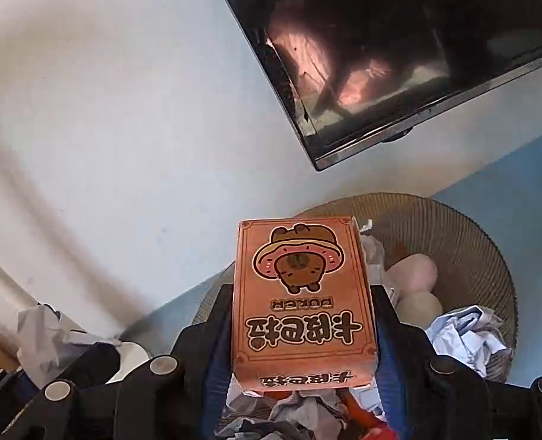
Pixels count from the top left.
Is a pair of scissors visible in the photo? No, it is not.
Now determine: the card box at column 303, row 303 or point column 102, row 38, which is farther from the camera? point column 102, row 38
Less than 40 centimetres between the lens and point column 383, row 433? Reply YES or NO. YES
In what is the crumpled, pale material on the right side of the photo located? The crumpled, pale material is in a round bowl.
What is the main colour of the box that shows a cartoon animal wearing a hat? The box is mainly a reddish orange.
